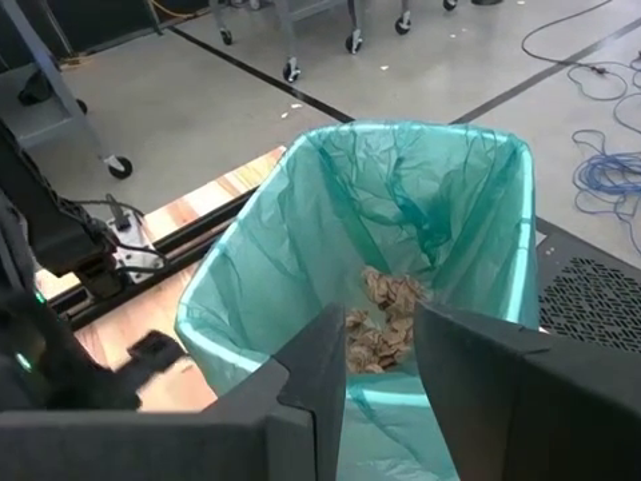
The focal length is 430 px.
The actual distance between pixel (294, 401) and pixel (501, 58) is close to 10.3 feet.
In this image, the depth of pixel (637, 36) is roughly 8.7 feet.
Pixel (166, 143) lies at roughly 8.6 feet from the camera.
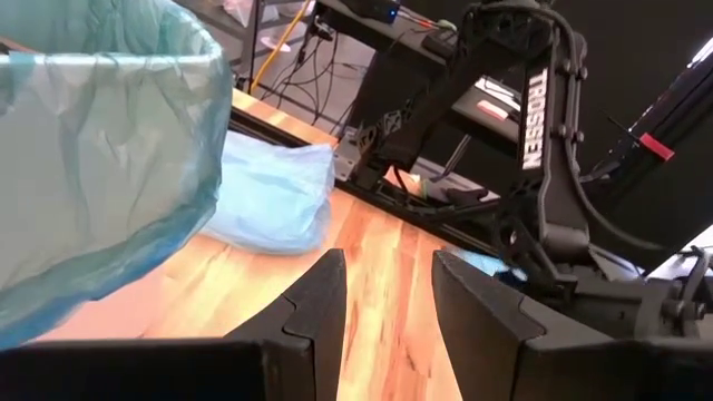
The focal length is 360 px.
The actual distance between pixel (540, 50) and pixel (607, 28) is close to 7.6 feet.
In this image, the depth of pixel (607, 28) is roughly 6.8 feet.
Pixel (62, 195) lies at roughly 0.5 feet from the camera.
